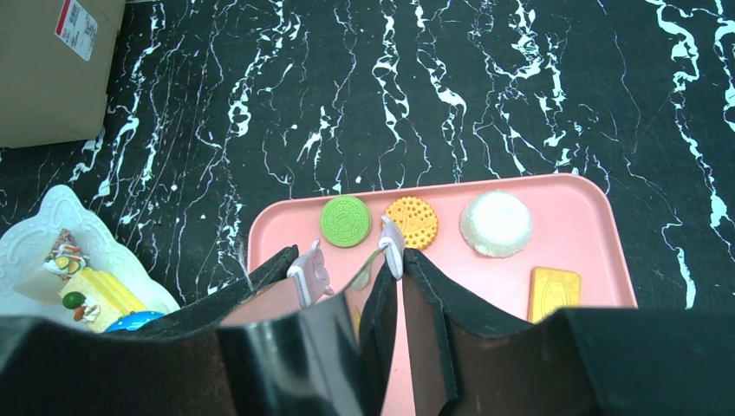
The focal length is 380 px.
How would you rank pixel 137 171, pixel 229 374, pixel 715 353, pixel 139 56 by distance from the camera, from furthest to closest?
pixel 139 56, pixel 137 171, pixel 229 374, pixel 715 353

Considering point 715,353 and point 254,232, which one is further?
point 254,232

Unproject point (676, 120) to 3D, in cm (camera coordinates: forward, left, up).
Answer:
(33.0, -27.4, 8.1)

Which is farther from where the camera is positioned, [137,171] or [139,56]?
[139,56]

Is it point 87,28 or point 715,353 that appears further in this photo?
point 87,28

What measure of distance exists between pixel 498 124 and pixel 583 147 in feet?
0.252

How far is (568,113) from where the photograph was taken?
346mm

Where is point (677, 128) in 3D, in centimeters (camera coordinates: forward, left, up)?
(32.8, -27.3, 7.3)

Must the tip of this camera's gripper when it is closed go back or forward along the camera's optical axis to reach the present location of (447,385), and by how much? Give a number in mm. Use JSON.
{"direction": "back", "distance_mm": 84}

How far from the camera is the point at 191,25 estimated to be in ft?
1.459

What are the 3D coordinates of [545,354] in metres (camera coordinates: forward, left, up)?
(0.037, -0.018, -0.014)

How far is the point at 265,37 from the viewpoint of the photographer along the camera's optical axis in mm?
423

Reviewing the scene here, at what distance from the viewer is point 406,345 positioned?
0.983 feet

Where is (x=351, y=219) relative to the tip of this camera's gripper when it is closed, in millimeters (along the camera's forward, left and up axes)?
(177, 7, 11)

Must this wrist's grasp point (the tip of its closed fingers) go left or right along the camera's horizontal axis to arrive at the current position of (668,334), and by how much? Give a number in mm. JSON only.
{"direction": "right", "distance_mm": 34}

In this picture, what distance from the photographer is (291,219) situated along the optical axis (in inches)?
13.61

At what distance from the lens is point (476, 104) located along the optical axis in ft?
1.187

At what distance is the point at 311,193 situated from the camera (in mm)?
357

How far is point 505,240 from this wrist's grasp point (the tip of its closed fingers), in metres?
0.184

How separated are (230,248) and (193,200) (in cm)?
6.7

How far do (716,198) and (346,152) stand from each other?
31.6 cm

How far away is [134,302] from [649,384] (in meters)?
0.354

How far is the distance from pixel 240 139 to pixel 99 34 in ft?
0.682

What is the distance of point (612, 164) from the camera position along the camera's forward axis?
1.070ft

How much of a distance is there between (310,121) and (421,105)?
4.42 inches

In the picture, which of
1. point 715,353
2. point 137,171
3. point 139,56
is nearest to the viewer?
point 715,353

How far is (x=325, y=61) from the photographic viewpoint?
402 mm
